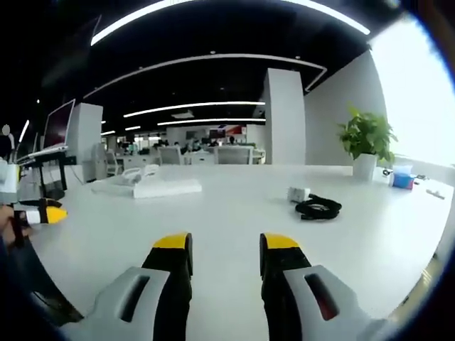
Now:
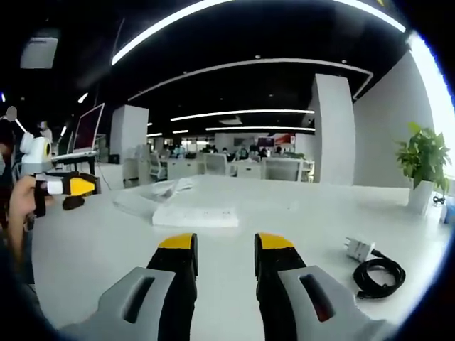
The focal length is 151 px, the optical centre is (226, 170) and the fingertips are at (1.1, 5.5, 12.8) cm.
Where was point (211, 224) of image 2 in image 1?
[180, 191]
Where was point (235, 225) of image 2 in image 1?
[198, 190]
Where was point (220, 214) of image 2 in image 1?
[186, 183]
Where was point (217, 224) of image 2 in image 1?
[184, 191]
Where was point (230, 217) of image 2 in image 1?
[194, 184]
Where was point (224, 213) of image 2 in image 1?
[190, 182]
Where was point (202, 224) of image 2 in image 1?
[174, 192]
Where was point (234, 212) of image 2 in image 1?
[197, 182]
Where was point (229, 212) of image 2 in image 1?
[193, 181]
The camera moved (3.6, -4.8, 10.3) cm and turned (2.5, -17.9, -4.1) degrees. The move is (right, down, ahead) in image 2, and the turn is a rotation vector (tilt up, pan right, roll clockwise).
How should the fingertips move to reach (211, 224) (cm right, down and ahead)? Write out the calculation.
In image 1: (180, 191)
Lens distortion: small
Without the rotation = (180, 191) rotated by (-2.5, 17.9, 4.1) degrees = (227, 195)
Disparity in y = 195 - 224 = -29 px
Pixels from centre = 195 - 170 = 25 px
Depth = (focal length * move down - pixels from centre * move ahead) / disparity = (151 * (-4.8) - 25 * 10.3) / (-29) = (-724.8 - 257.5) / (-29) = -982.3 / (-29) = 33.9 cm
Right of the camera: about -3.5 cm
Down from the camera: about 12.7 cm
Offset = (right, down, depth) - fingertips = (-3.5, 12.7, 33.9) - (1.1, 5.5, 12.8) = (-4.6, 7.2, 21.1) cm
Would closing now pinch that exact spot? no
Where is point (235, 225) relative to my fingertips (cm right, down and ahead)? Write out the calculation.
In image 1: (198, 190)
Lens distortion: small
Without the rotation = (198, 190) rotated by (-2.5, 17.9, 4.1) degrees = (244, 196)
Disparity in y = 196 - 225 = -29 px
Pixels from centre = 196 - 170 = 26 px
Depth = (focal length * move down - pixels from centre * move ahead) / disparity = (151 * (-4.8) - 26 * 10.3) / (-29) = (-724.8 - 267.8) / (-29) = -992.6 / (-29) = 34.2 cm
Right of the camera: about 2.1 cm
Down from the camera: about 13.1 cm
Offset = (right, down, depth) - fingertips = (2.1, 13.1, 34.2) - (1.1, 5.5, 12.8) = (1.0, 7.6, 21.4) cm
Would closing now pinch that exact spot? no
